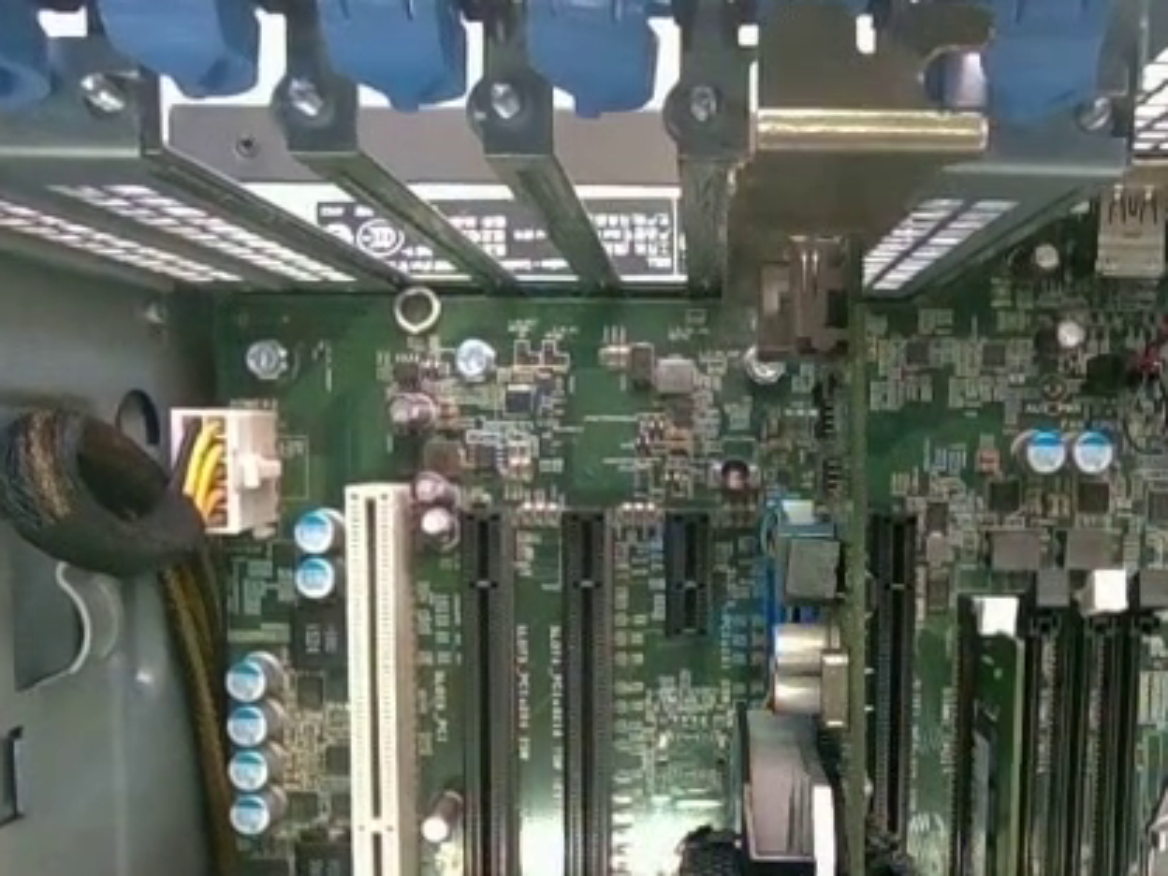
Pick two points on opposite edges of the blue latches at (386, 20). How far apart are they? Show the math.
Real size ≈ 1.3 cm
Opposite edges: (324, 31), (460, 8)
Size in pixels = √((460 − 324)² + (31 − 8)²) = 138 px
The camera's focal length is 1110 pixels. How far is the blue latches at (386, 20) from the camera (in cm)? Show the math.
Depth = focal length × real size / size in pixels = 1110 × 1.3 / 138 = 10.5 cm
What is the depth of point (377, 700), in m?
0.217
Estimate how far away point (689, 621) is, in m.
0.221
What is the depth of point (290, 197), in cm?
14.4
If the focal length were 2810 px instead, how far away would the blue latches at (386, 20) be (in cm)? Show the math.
Depth = focal length × real size / size in pixels = 2810 × 1.3 / 138 = 26.5 cm
